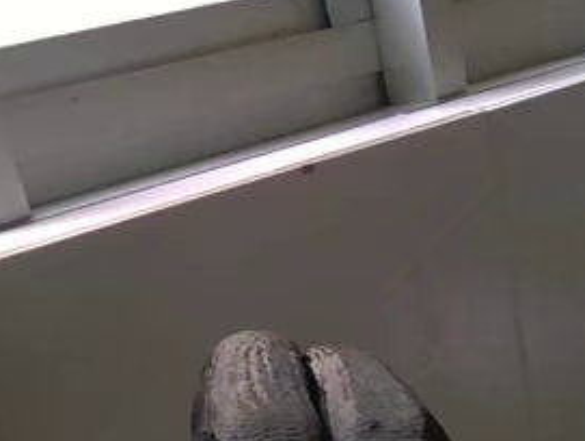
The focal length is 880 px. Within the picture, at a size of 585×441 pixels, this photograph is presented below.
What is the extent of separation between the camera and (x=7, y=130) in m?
0.303

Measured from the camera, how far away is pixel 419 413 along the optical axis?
0.076 m

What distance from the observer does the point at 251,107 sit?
1.170 feet

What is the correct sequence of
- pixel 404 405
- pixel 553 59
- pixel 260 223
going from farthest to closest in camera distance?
pixel 553 59 → pixel 260 223 → pixel 404 405

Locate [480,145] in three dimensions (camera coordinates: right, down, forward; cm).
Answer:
(6.4, -2.5, 30.7)

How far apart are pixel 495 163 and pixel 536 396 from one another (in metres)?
0.091

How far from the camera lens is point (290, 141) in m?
0.332

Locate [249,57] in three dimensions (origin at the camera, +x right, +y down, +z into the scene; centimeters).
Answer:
(-1.8, -6.5, 35.6)

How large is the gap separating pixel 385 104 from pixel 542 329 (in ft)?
0.402

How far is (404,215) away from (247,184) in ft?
0.197

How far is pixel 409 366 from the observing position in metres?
0.295

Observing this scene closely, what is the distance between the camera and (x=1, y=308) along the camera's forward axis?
219mm

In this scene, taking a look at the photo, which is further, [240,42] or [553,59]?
[553,59]

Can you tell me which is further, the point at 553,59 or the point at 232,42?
the point at 553,59

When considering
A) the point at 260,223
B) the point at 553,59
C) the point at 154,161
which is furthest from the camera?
the point at 553,59

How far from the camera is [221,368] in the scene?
8.7cm

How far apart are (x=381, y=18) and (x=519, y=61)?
3.57 inches

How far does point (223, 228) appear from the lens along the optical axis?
9.97 inches

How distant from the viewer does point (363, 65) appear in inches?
15.12

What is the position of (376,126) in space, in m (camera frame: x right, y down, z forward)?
(0.030, -0.034, 0.325)

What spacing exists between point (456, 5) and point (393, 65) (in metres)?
0.056

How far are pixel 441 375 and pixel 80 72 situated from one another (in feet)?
0.558
